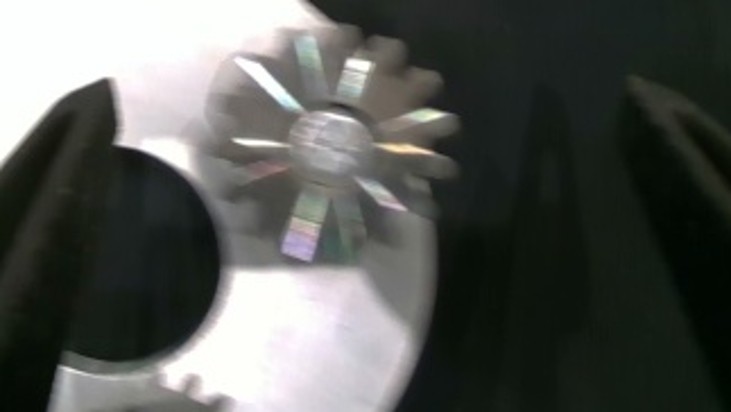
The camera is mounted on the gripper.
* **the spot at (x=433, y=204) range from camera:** 16.7 cm
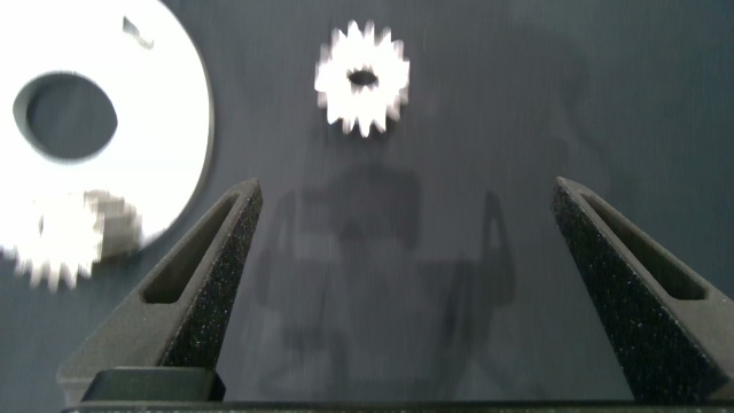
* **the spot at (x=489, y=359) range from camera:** 19.7 cm
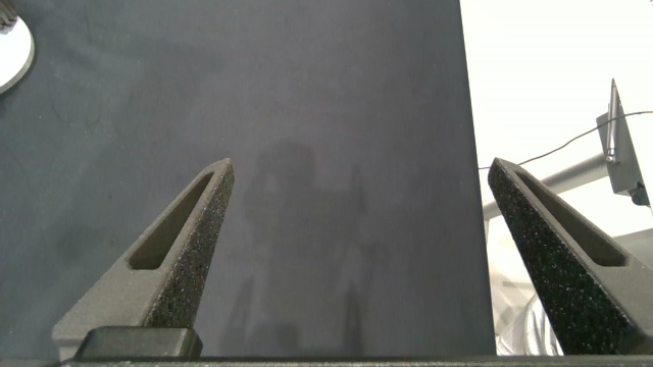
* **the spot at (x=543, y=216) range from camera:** 9.1 cm
